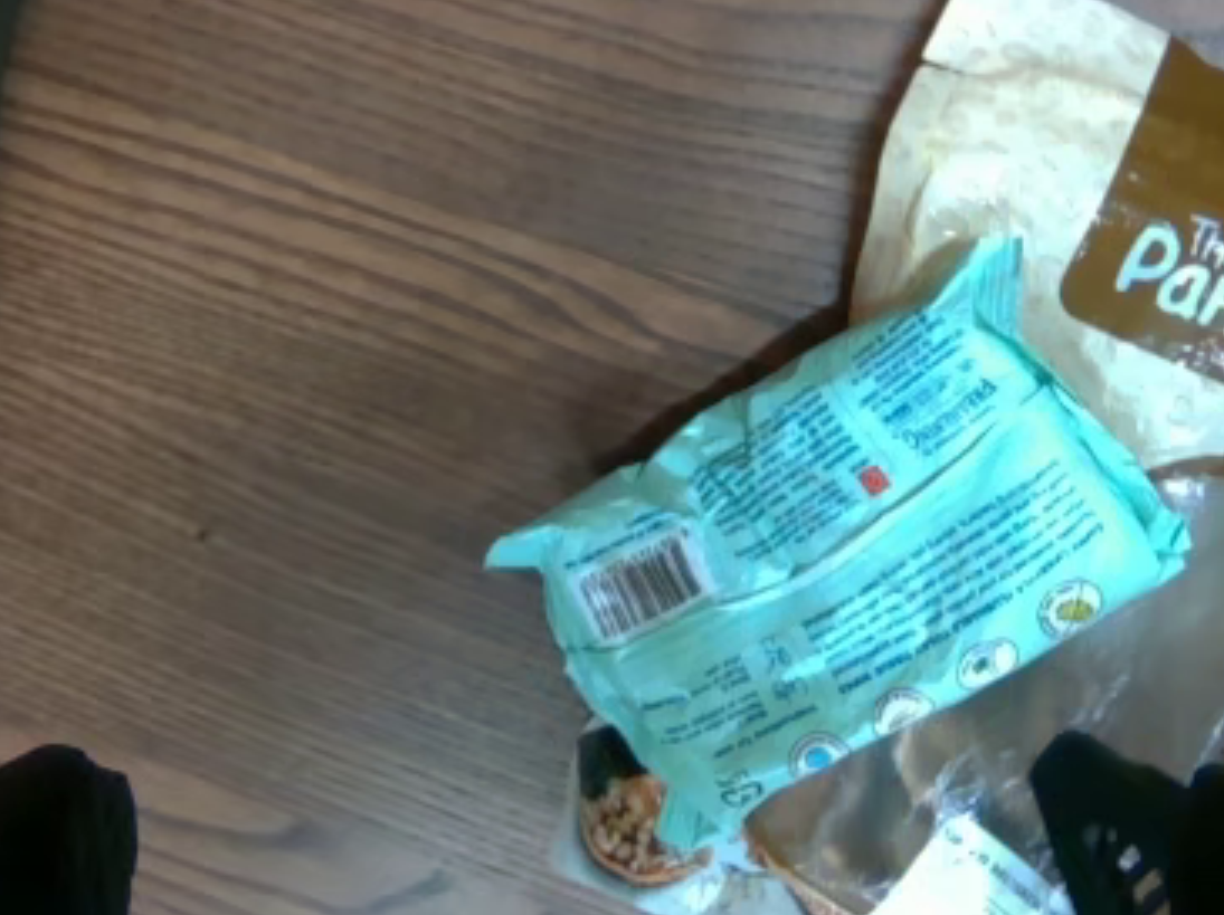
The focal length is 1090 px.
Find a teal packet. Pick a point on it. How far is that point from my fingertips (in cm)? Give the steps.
Where the fingertips would meet: at (626, 814), depth ~ 9.5 cm
Teal packet: at (890, 521), depth ~ 21.4 cm
Ahead = object depth - fingertip depth = 21.4 - 9.5 = 11.9 cm
Right of the fingertips ~ 5.1 cm
Down from the fingertips ~ -1.6 cm
Distance = sqrt(ahead**2 + right**2 + down**2) = sqrt(11.9**2 + 5.1**2 + (-1.6)**2) = 13.0 cm
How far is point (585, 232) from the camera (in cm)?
25.6
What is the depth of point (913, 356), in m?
0.207
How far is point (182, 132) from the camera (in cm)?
26.3
